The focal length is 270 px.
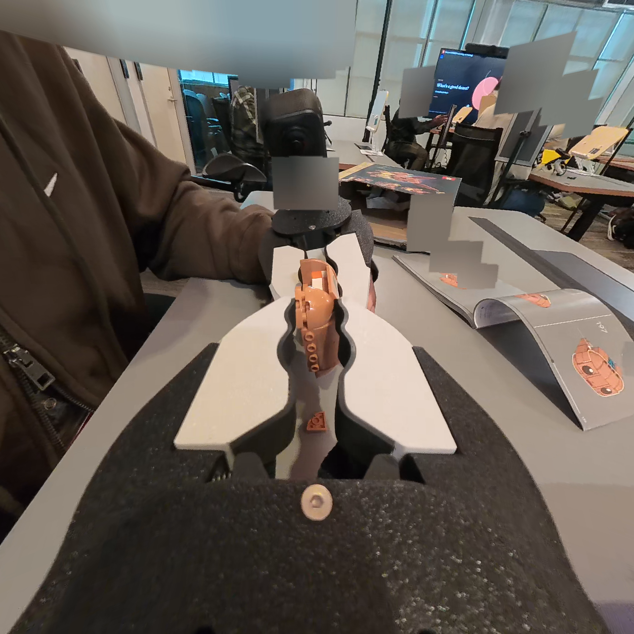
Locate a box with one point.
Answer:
(394, 192)

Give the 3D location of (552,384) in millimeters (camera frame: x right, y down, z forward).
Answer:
(236, 68, 267)

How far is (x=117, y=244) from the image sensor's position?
0.271 m

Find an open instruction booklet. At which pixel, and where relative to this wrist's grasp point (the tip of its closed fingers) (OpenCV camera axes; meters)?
(548,343), offset (0.226, 0.035, 0.114)

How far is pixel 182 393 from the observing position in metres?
0.075

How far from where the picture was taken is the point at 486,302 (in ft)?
1.023

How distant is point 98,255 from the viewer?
238mm

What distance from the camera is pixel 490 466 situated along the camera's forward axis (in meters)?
0.060

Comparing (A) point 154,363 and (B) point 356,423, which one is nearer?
(B) point 356,423

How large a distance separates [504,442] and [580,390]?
0.268 metres

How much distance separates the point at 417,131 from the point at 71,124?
4.498m

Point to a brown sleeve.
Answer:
(192, 233)

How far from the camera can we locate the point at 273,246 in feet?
0.741

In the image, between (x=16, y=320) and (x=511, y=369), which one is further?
(x=511, y=369)

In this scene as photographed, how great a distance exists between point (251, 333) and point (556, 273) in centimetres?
57.9

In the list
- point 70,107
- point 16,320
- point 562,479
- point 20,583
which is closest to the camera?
point 20,583

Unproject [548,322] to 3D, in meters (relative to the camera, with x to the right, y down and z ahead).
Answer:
(0.236, 0.005, 0.272)

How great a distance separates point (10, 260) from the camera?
0.564ft

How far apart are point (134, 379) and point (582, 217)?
279.8 centimetres

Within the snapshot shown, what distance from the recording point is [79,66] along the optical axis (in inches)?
75.20
